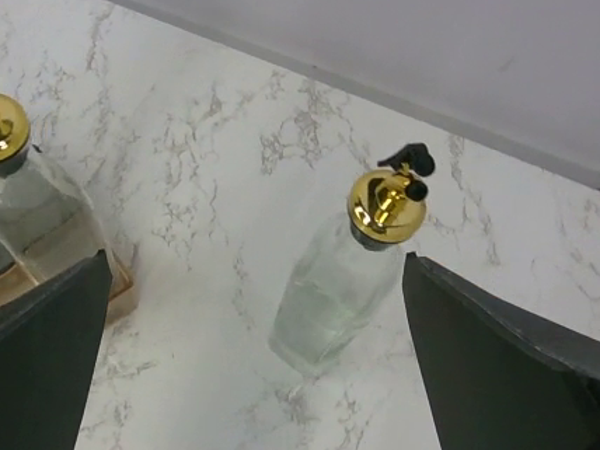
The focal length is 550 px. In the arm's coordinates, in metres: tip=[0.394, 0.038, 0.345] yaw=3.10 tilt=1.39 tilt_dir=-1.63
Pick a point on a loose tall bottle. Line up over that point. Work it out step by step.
Loose tall bottle: pixel (352, 265)
Spot straight below the gripper: (224, 429)
Error right in the picture ~ 0.059 m
Error up in the picture ~ 0.051 m
Picture right, in the arm's axes = (cos(yaw), sin(yaw)) = (cos(3.10), sin(3.10)) = (-0.999, 0.042)
Picture up, in the arm's axes = (-sin(yaw), cos(yaw)) = (-0.042, -0.999)
Move = error right * picture right + error up * picture up = 0.059 * (-0.999, 0.042) + 0.051 * (-0.042, -0.999) = (-0.061, -0.048) m
New position = tip + move = (0.394, 0.038) + (-0.061, -0.048) = (0.333, -0.010) m
Length of the move = sqrt((-0.061)**2 + (-0.048)**2) = 0.078 m
Lined up before the move (within 0.02 m)? 0.078 >= 0.02, so no
